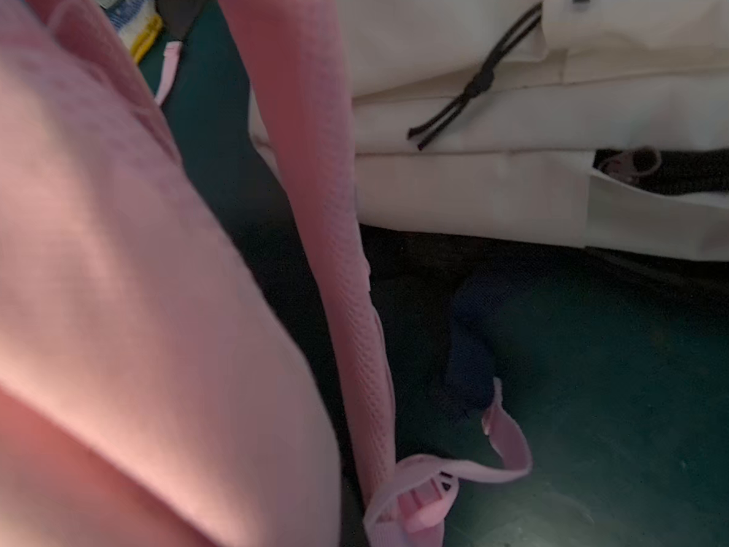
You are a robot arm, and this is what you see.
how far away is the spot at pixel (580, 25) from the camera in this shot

168mm or so.

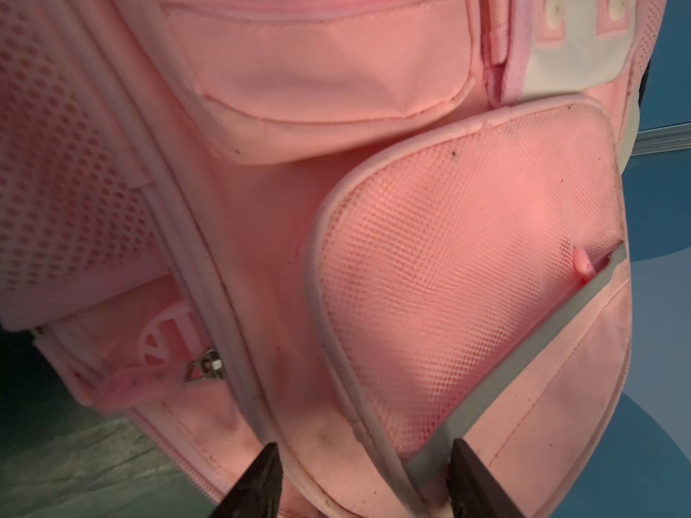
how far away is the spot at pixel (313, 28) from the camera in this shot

80mm or so.

